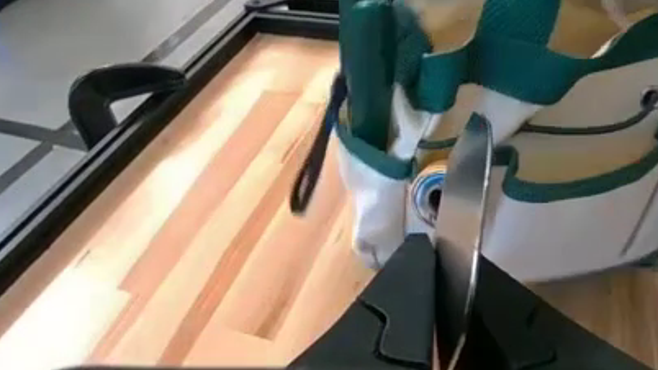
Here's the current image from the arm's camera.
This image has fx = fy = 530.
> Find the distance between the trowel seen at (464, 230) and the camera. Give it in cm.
8.8 cm
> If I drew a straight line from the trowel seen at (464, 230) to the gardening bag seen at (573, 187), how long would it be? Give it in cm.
14.9 cm
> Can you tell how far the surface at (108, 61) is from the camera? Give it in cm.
241.1 cm
